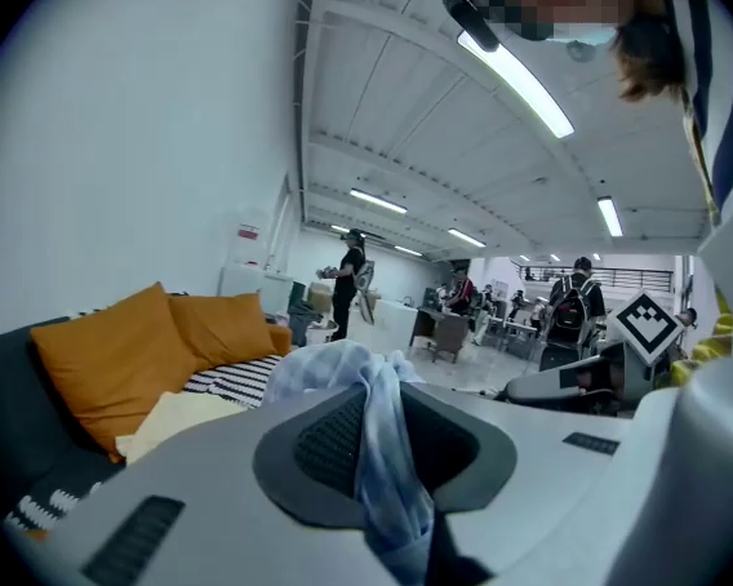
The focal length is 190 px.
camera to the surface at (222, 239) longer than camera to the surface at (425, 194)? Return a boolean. false
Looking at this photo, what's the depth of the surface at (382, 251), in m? about 5.43 m
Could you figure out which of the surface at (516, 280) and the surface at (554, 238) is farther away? the surface at (516, 280)
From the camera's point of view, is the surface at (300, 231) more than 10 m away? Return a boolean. false
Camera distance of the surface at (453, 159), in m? about 2.24 m
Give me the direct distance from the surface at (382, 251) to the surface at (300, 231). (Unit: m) about 2.36 m
